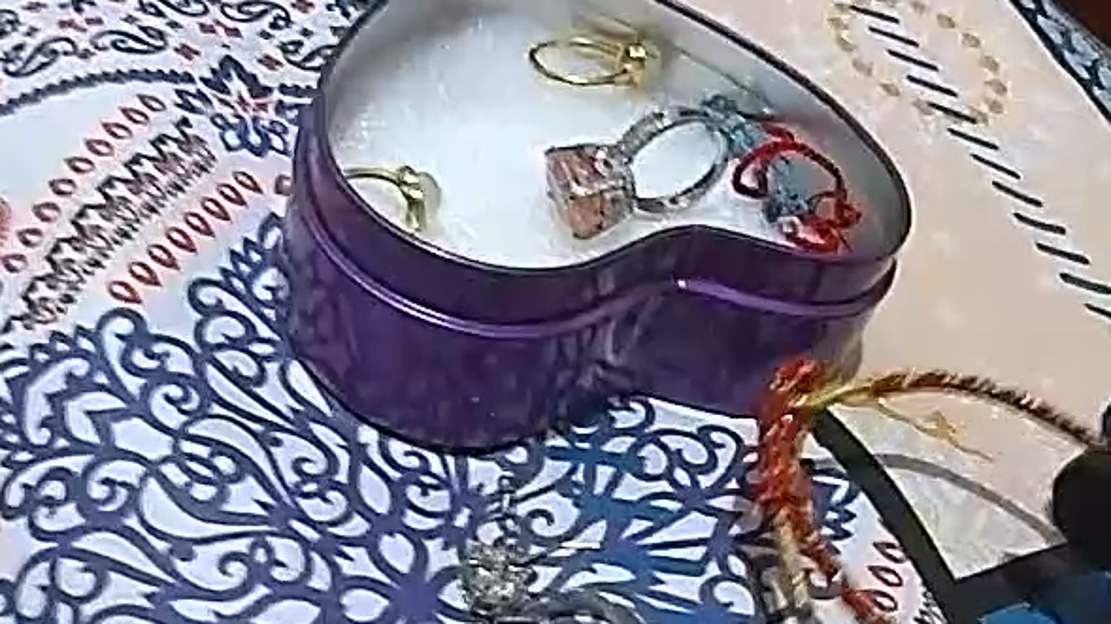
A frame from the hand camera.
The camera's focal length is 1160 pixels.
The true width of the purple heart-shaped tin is 0.090 m.
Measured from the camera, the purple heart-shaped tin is 0.162 m away.
